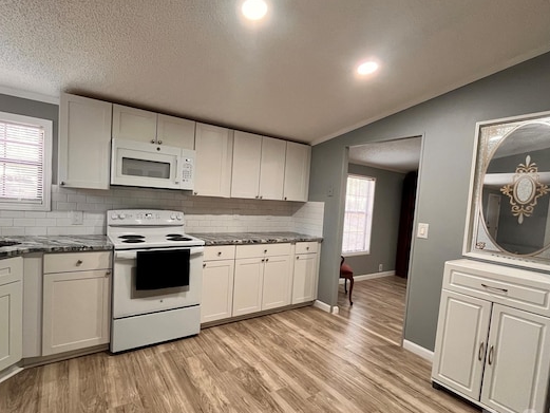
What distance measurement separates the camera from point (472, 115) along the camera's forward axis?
2543 millimetres

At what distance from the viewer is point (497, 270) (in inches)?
82.1

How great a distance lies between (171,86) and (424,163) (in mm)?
2432

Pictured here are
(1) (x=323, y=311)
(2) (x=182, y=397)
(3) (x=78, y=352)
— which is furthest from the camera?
(1) (x=323, y=311)

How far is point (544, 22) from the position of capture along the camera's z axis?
77.5 inches

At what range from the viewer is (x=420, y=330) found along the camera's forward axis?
2.75m

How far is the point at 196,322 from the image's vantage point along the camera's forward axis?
2.70 meters

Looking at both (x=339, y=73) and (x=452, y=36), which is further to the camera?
(x=339, y=73)

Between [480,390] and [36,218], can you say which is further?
[36,218]

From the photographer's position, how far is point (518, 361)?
187cm

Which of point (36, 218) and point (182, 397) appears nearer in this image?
point (182, 397)

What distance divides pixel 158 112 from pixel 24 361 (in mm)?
2431

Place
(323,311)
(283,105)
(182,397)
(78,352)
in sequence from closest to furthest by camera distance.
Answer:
1. (182,397)
2. (78,352)
3. (283,105)
4. (323,311)

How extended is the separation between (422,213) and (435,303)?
832 mm

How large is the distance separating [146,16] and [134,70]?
609 millimetres

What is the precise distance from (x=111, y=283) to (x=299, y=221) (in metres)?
2.63

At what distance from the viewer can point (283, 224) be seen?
13.9 ft

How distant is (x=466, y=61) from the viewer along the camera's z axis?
232cm

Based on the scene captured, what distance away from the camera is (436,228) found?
8.83 ft

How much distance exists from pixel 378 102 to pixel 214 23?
1.84 metres

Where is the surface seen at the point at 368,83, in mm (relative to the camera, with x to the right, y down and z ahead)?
(808, -1069, 2589)

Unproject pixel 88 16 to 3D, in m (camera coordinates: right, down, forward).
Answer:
(-1.09, -1.10, 1.59)

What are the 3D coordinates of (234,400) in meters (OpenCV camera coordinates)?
(-0.28, 1.34, 1.86)
